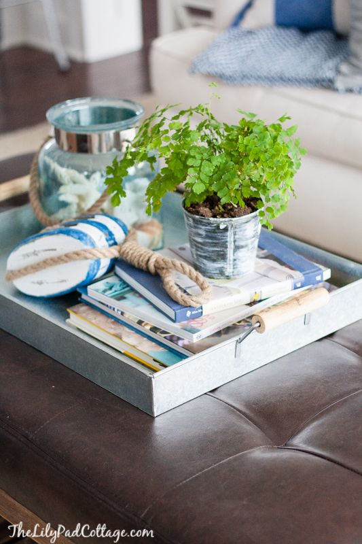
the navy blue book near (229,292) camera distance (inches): 66.6
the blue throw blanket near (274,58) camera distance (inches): 107.5
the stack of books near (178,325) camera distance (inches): 64.6
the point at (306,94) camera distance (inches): 102.4
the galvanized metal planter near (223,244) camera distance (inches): 67.3
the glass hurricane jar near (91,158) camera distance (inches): 75.6
